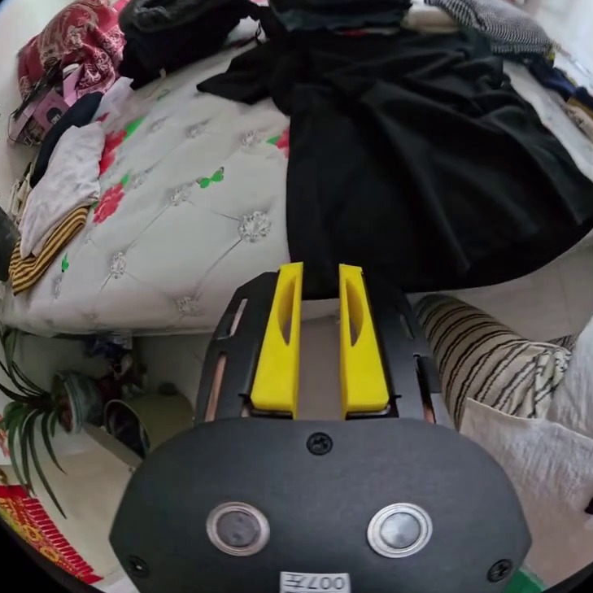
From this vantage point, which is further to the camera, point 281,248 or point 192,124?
point 192,124

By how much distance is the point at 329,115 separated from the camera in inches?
12.18

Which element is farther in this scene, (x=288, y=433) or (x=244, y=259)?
(x=244, y=259)

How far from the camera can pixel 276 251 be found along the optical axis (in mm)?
278

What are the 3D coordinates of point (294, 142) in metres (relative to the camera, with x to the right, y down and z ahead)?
(-0.008, -0.239, 0.309)

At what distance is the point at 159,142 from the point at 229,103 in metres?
0.180

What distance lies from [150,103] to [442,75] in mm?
813

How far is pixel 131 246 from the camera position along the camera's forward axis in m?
0.327

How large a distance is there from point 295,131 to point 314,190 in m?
0.139

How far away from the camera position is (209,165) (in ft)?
1.107

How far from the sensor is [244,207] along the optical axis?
0.299m

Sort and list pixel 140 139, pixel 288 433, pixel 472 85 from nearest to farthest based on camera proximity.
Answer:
pixel 288 433 < pixel 472 85 < pixel 140 139

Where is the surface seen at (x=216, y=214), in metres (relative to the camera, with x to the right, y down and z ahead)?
(-0.116, -0.113, 0.304)

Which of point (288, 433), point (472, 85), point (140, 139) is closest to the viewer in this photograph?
point (288, 433)

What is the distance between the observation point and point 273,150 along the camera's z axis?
0.321m

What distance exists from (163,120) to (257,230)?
46.6 centimetres

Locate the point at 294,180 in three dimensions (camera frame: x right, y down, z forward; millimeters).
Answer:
(-5, -158, 290)

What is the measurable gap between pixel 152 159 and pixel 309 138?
343 mm

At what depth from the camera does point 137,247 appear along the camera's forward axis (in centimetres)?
32.4

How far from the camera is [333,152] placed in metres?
0.289

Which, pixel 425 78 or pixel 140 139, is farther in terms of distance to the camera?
pixel 140 139

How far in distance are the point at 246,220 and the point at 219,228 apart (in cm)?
4.1

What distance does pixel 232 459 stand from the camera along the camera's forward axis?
0.162 feet
